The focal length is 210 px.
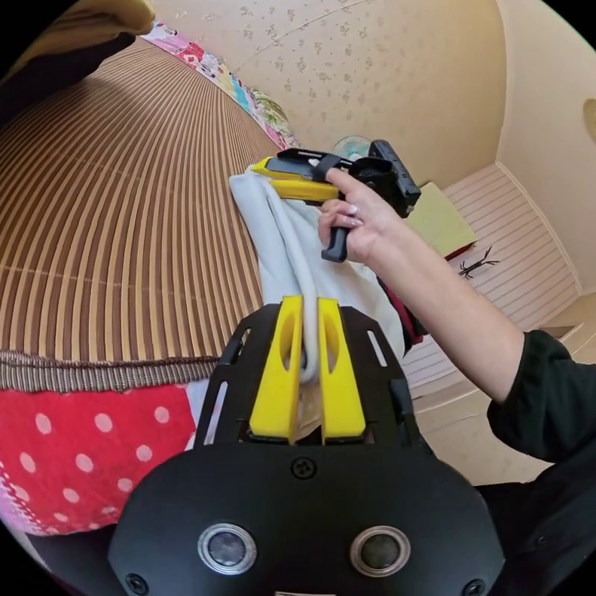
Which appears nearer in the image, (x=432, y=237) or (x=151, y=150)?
(x=151, y=150)

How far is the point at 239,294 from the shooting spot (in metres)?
0.179

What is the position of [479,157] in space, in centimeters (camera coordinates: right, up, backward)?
(232.9, 187.4, -175.7)

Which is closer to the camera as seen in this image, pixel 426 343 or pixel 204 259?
pixel 204 259

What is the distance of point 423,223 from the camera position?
217.8cm

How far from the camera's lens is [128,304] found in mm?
98

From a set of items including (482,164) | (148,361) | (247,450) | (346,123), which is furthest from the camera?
(482,164)

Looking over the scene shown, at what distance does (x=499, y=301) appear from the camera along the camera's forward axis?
188.5 cm

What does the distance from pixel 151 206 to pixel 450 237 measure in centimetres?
273.9

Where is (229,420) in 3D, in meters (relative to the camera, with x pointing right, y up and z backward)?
(-0.024, -0.041, -0.062)

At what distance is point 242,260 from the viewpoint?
0.209m

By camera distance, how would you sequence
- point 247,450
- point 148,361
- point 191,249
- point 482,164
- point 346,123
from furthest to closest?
point 482,164, point 346,123, point 191,249, point 148,361, point 247,450

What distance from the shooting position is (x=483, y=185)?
197.4 centimetres

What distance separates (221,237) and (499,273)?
10.198ft

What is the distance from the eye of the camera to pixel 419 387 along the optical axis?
226.2cm

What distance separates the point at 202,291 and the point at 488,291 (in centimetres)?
302.7

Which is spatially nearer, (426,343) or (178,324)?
(178,324)

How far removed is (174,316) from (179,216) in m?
0.093

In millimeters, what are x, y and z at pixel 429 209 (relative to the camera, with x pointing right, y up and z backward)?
(1569, 1093, -2140)

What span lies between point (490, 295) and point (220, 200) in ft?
9.863

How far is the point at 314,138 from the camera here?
142.1 centimetres

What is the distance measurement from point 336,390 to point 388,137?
2.225m

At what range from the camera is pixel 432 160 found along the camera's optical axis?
180.0cm
